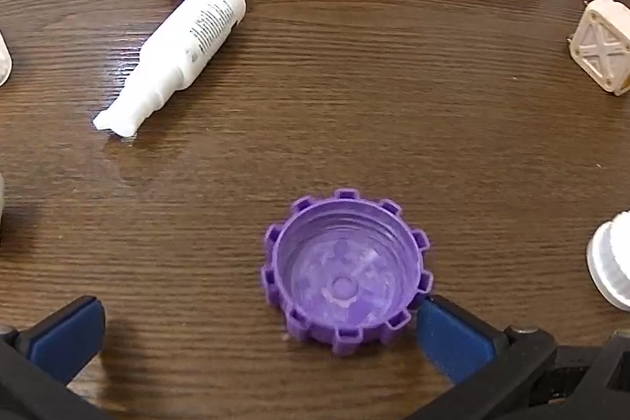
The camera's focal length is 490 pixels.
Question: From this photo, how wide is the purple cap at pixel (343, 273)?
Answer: 52 mm

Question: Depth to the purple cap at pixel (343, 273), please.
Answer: 160 mm

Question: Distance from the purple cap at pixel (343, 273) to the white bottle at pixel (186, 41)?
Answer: 122 mm

